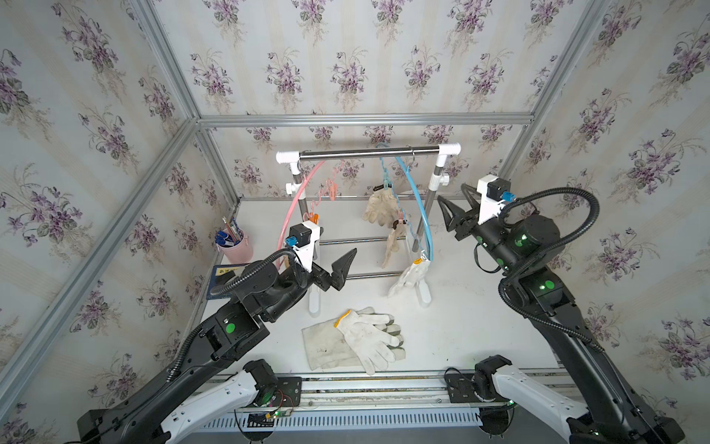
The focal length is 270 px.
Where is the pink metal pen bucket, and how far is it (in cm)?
(244, 246), 93.7 cm
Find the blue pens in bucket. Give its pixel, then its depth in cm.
(232, 236), 97.8 cm
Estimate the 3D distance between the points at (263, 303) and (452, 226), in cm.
39.0
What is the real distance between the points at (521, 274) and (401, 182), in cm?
81.6
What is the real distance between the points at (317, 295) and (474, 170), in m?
0.853
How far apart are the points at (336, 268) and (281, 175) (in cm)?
80.2
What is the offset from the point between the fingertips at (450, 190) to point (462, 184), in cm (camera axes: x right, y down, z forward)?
2.8, -1.4, 0.0
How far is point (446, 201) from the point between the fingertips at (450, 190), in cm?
4.8
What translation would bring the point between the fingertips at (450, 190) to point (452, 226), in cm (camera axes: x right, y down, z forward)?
-1.0, 8.1, -4.5
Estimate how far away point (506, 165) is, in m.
1.137
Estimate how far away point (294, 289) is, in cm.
49.2
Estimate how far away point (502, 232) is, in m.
0.520
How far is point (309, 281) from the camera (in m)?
0.512
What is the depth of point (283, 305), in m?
0.482
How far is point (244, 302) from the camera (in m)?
0.405
